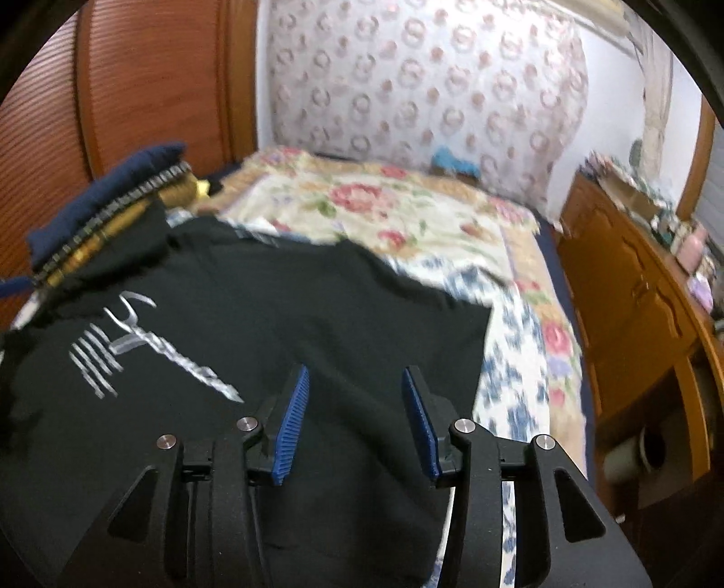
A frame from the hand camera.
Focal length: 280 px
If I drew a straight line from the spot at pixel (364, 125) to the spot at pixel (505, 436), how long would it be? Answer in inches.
78.7
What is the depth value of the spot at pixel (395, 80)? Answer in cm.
139.5
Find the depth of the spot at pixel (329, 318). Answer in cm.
22.0
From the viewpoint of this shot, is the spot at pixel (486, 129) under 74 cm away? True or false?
false
